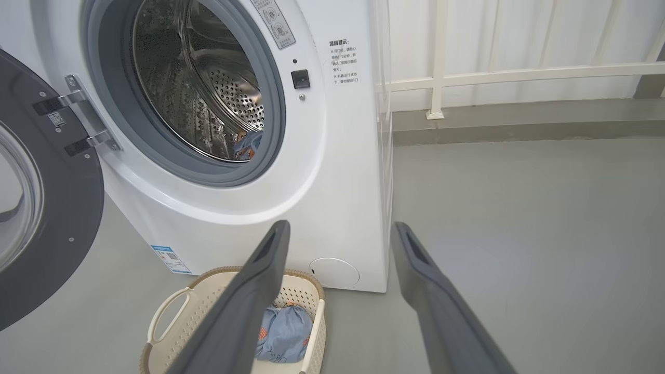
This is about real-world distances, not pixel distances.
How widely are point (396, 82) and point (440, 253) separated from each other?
72.0 cm

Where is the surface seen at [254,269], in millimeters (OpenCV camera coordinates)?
(-24, 24, 76)

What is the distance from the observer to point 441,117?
3.447 ft

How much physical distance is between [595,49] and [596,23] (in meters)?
0.089

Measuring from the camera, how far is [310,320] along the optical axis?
466 millimetres

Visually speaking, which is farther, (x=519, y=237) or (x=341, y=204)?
(x=519, y=237)

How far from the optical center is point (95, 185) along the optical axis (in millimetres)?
425

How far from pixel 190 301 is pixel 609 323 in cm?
74.6

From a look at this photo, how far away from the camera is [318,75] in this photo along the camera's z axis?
31.2 centimetres

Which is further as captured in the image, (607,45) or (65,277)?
(607,45)

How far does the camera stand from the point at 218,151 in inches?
22.23

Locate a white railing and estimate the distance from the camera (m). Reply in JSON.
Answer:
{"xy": [519, 75], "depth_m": 0.942}

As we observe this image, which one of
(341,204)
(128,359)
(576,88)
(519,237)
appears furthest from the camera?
(576,88)

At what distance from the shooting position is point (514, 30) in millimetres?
880

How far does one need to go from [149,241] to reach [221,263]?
185 millimetres

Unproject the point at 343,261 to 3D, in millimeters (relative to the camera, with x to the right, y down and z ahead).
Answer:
(19, 138, 482)

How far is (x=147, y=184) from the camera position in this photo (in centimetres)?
49.3

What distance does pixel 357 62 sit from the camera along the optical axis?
0.924 ft
